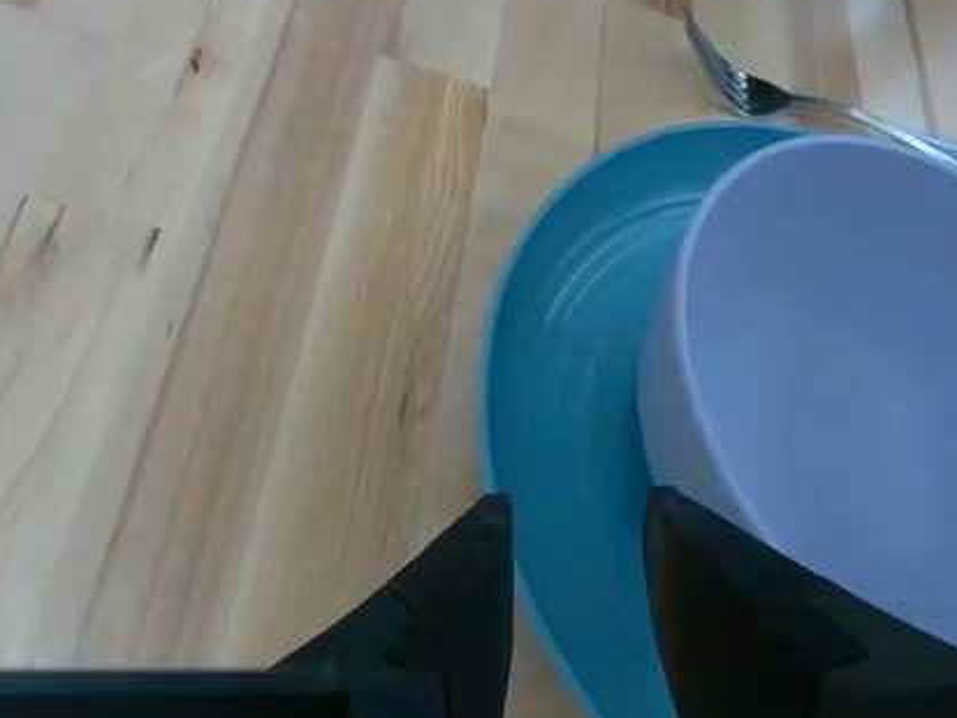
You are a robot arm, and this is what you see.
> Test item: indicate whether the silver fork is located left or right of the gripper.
right
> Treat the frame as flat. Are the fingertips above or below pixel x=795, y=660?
Above.
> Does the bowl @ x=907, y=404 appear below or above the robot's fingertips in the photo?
Above.
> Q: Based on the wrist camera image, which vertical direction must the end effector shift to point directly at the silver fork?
up
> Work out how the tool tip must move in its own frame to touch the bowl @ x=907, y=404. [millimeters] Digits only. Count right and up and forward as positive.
(123, -33, 136)
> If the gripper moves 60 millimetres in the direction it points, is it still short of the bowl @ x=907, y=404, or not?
Yep.
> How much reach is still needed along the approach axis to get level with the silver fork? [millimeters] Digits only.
263
